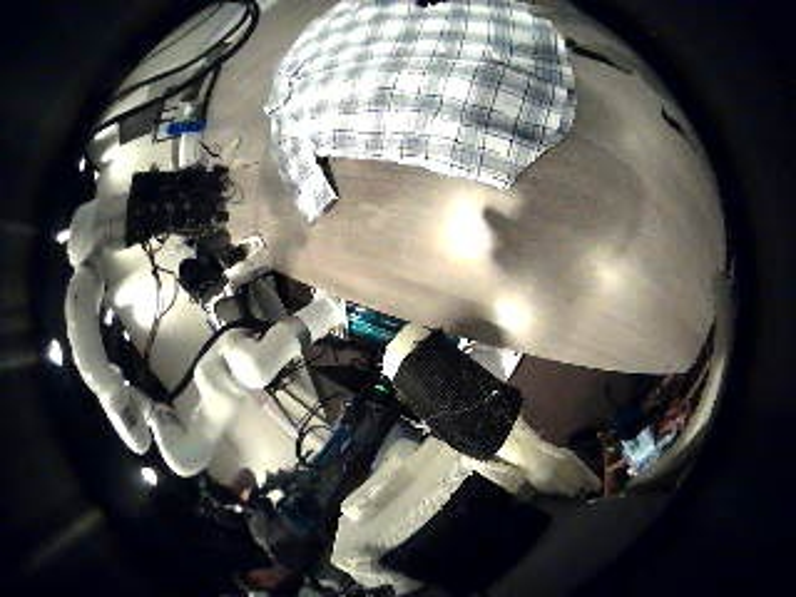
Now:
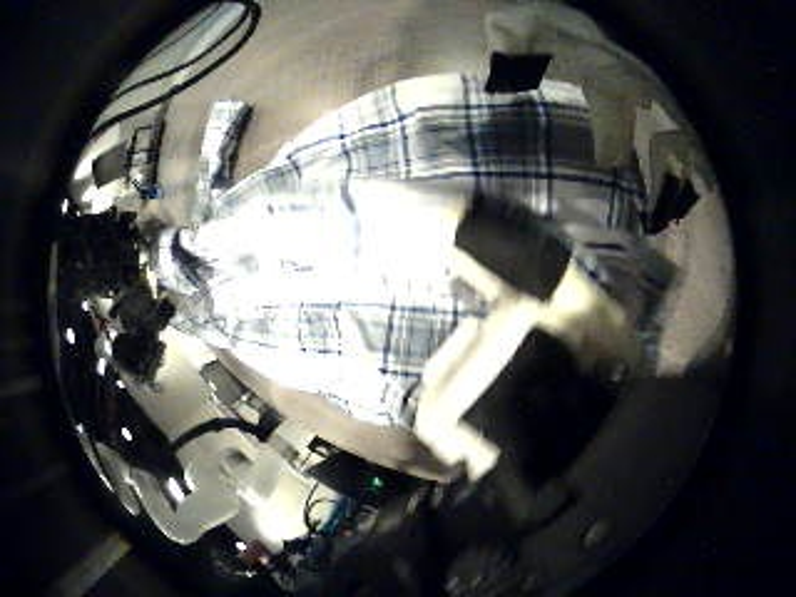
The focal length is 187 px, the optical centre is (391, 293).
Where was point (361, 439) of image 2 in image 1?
[394, 261]
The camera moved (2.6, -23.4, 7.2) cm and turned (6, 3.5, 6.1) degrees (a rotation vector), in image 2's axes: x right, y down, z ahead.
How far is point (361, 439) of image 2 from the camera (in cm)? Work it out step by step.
Same point in image 1: (394, 261)
Lens distortion: too large to triangulate
Depth ~ 23.2 cm
